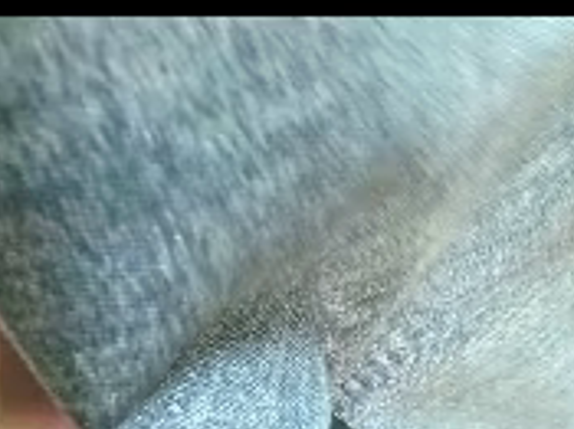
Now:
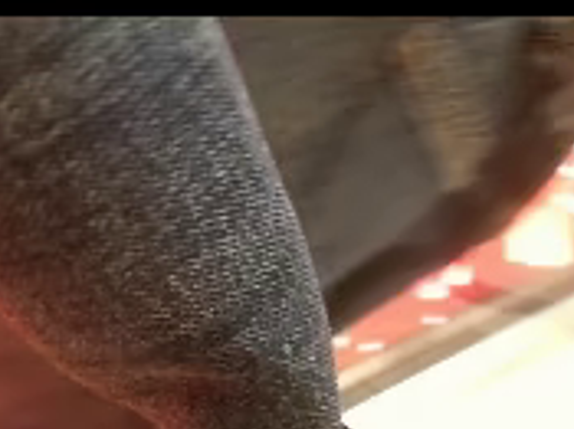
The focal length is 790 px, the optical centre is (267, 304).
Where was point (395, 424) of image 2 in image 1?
out of view
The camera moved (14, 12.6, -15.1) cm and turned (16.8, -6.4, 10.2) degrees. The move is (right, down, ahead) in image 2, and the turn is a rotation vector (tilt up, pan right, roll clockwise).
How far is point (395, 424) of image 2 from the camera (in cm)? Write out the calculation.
Match in image 1: out of view, so can't triangulate
Depth by eye ≈ 50.8 cm
